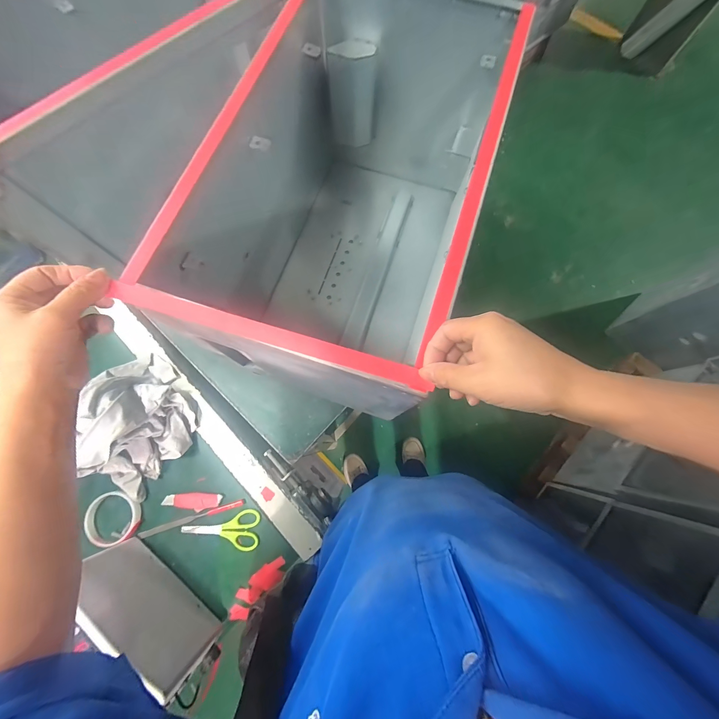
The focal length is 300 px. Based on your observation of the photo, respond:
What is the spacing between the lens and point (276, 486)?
1.715 feet

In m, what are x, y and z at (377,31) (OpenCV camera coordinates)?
(0.027, -0.508, 0.472)

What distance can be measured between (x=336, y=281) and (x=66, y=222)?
16.39 inches

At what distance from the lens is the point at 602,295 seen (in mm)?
1397

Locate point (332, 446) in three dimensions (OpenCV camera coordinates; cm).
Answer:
(-11.0, 35.3, 123.1)

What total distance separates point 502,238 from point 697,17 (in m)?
1.367

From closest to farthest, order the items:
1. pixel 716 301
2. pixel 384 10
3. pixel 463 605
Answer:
pixel 463 605 < pixel 384 10 < pixel 716 301

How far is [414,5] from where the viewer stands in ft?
1.408

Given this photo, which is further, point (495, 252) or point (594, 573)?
point (495, 252)

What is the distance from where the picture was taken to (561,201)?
4.709 ft

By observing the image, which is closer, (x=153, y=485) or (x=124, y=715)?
(x=124, y=715)

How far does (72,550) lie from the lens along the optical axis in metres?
0.229

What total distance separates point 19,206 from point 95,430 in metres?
0.303

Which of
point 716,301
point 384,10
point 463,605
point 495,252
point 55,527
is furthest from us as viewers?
point 495,252

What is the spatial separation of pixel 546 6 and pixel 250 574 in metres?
2.227

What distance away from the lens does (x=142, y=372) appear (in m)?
0.553

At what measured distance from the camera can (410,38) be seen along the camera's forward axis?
46.9cm

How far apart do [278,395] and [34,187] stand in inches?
16.86

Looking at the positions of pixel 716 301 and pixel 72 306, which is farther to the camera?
pixel 716 301

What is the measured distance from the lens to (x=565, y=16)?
1.544m

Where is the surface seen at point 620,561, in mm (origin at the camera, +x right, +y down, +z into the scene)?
(721, 556, 841)

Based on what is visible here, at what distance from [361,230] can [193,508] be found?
634mm

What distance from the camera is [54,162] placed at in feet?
1.268
